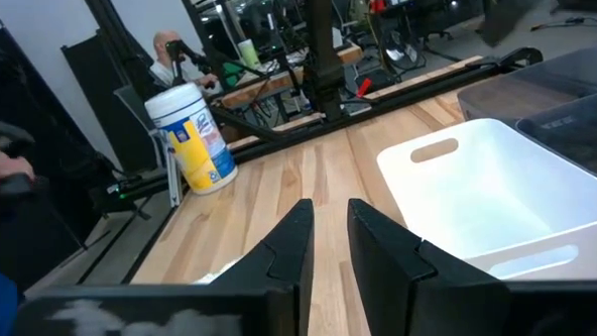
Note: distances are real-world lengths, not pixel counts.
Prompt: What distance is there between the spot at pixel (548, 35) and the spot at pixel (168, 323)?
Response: 436.8 cm

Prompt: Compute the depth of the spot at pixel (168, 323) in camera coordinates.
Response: 3.4 cm

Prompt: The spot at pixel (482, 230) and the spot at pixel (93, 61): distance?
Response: 307.7 cm

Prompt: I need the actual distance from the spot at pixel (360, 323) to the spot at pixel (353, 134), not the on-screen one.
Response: 44.3 cm

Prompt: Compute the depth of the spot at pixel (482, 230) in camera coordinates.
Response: 33.0 cm

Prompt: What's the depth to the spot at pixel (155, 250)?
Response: 55.0 cm

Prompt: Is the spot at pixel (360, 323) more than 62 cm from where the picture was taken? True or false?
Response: false

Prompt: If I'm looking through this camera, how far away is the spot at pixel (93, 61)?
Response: 262.3 cm

